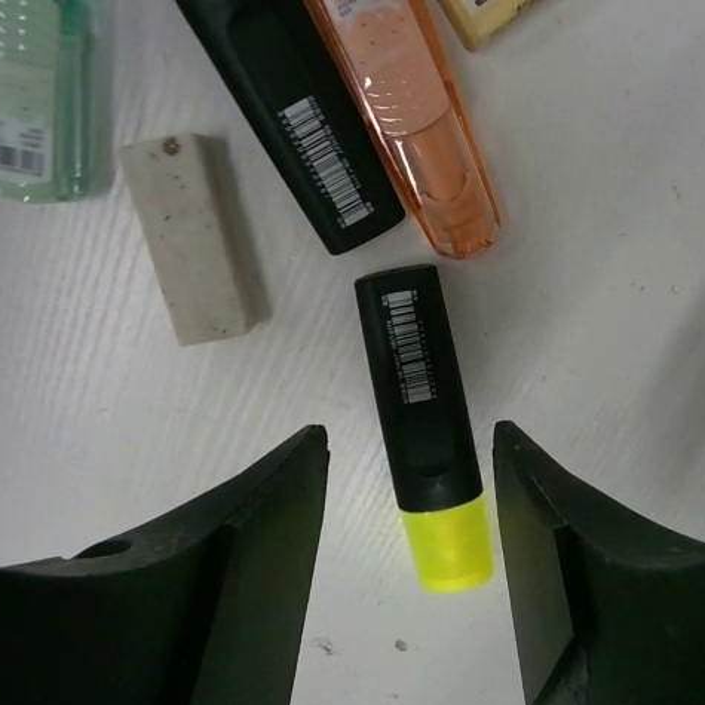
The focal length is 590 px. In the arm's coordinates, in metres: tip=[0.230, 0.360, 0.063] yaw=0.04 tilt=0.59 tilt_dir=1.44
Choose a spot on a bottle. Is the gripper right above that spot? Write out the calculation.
Bottle: at (27, 45)
Spot straight below the gripper: (404, 404)
Error right in the image ≈ -0.086 m
Error up in the image ≈ 0.095 m
Image right, in the arm's axes = (cos(yaw), sin(yaw)) = (cos(0.04), sin(0.04)) = (0.999, 0.040)
Image up, in the arm's axes = (-sin(yaw), cos(yaw)) = (-0.040, 0.999)
Move = error right × image right + error up × image up = -0.086 × (0.999, 0.040) + 0.095 × (-0.040, 0.999) = (-0.090, 0.091) m
New position = tip + move = (0.230, 0.360) + (-0.090, 0.091) = (0.140, 0.451) m
Distance to move = √((-0.090)² + 0.091²) = 0.128 m
Lined up (within 0.02 m)? 0.128 ≥ 0.02, so no
